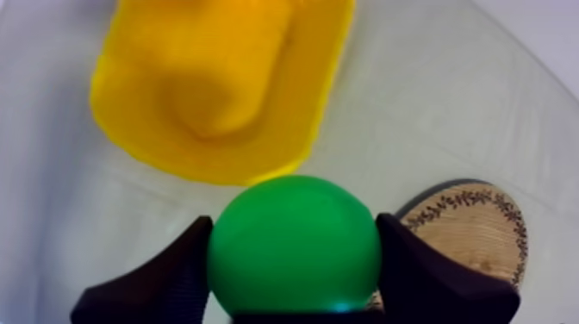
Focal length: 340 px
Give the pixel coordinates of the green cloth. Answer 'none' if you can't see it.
none
Please tell me the depth of the matt plastic basket located at (209, 79) as seen from the camera. Roughly is fine. Answer 'none' if you can't see it.
14 inches.
Of point (378, 206) and point (151, 153), which is a longer way from the camera?
Point (378, 206).
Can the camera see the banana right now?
No.
what depth is point (225, 244) at
Roughly is fine.
5 inches.
